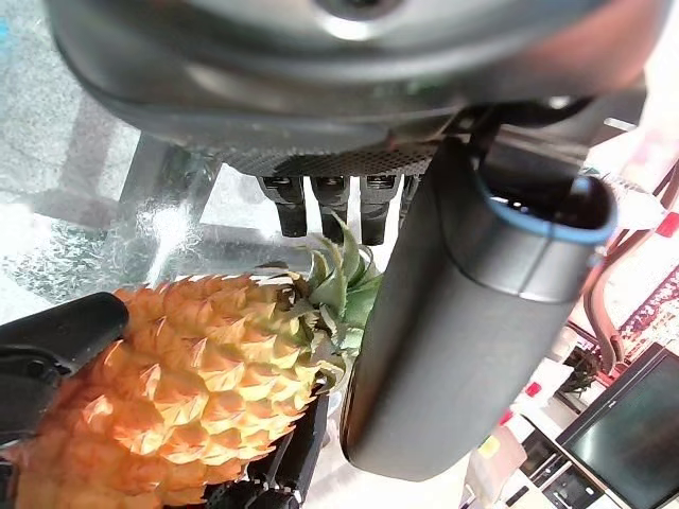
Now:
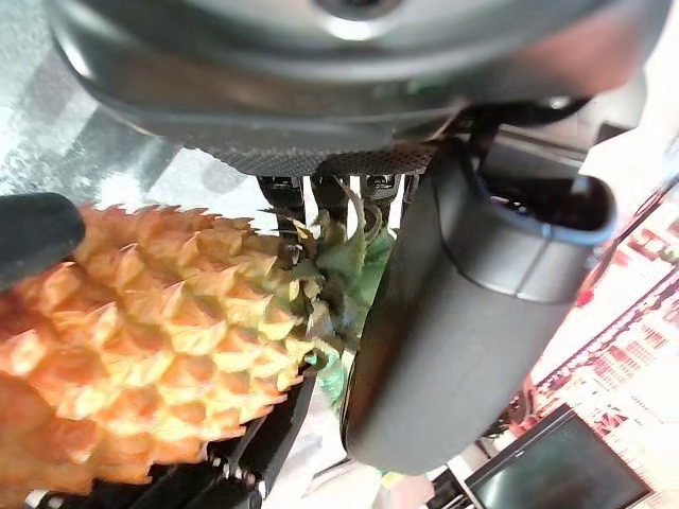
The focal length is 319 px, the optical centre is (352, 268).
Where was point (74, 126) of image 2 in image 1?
[120, 170]
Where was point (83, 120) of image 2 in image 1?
[125, 162]
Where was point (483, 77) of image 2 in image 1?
on the gripper
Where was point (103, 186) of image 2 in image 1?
[158, 219]
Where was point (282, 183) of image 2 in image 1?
on the gripper
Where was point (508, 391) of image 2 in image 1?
on the gripper
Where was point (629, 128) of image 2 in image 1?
on the gripper
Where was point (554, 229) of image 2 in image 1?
on the gripper
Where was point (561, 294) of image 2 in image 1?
on the gripper
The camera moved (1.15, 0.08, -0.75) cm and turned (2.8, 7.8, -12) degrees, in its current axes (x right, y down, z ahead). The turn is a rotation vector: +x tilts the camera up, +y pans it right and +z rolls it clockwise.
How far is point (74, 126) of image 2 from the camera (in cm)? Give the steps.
Match in image 1: (120, 170)
Lens distortion: small
With the camera's turn undone = (120, 170) rotated by (-2.8, -7.8, 12) degrees = (79, 122)
Parallax in x = 79 - 74 = 5 px, too small to triangulate
Depth by eye ~ 22.4 cm
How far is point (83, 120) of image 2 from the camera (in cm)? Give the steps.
Match in image 1: (125, 162)
Lens distortion: small
With the camera's turn undone = (125, 162) rotated by (-2.8, -7.8, 12) degrees = (87, 115)
Parallax in y = 115 - 120 = -5 px, too small to triangulate
Depth by eye ~ 22.4 cm
